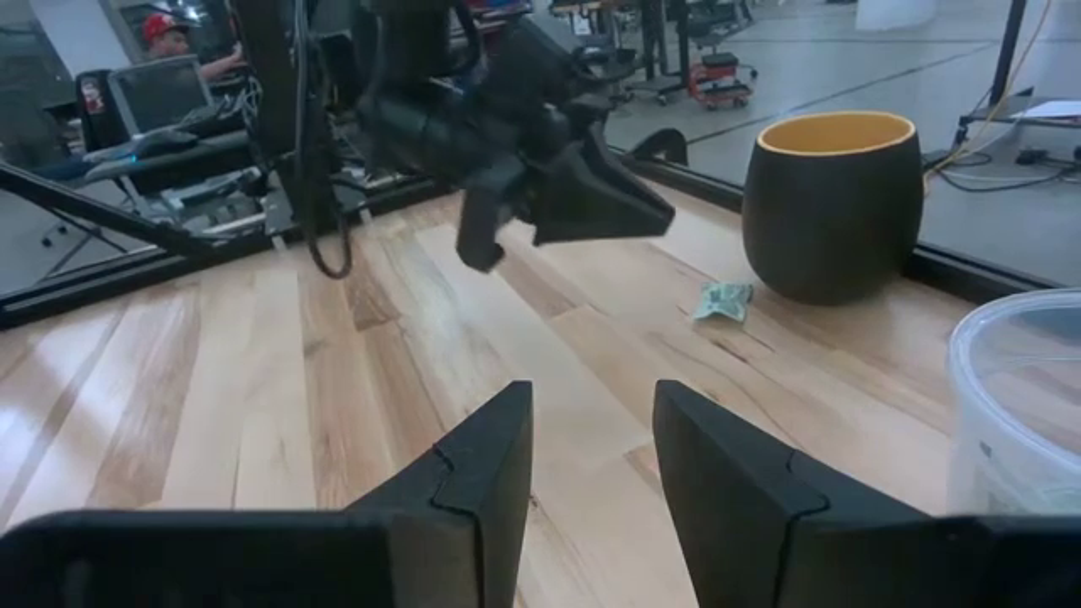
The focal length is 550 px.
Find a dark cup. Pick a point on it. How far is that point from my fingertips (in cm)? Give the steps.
Where the fingertips would meet: at (595, 400), depth ≈ 10.9 cm
Dark cup: at (835, 178), depth ≈ 30.6 cm
Ahead = object depth - fingertip depth = 30.6 - 10.9 = 19.7 cm
Right of the fingertips ≈ 15.4 cm
Down from the fingertips ≈ -9.1 cm
Total distance = sqrt(ahead^2 + right^2 + down^2) = sqrt(19.7^2 + 15.4^2 + (-9.1)^2) = 26.6 cm
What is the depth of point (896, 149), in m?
0.300
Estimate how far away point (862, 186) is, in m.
0.305
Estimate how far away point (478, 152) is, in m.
0.321
